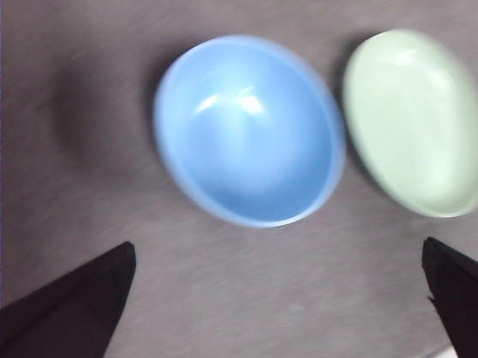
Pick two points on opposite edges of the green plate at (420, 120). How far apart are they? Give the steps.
Physical size ≈ 20.0 cm
Edges: (377, 34), (461, 213)
Size in the image = sqrt((461 - 377)^2 + (213 - 34)^2) = 198 px
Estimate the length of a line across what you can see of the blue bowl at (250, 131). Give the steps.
Physical size ≈ 13.8 cm
Edges: (193, 48), (305, 216)
Size in the image = sqrt((305 - 193)^2 + (216 - 48)^2) = 202 px
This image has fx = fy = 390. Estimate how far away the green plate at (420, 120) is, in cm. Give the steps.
Distance from the camera = focal length * physical size / size in the image = 390 * 20.0 / 198 = 39.4 cm
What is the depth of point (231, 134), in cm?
31.0
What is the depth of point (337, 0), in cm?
41.7
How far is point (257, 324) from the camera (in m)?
0.29
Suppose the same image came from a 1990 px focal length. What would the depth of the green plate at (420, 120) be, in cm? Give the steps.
Distance from the camera = focal length * physical size / size in the image = 1990 * 20.0 / 198 = 201.0 cm
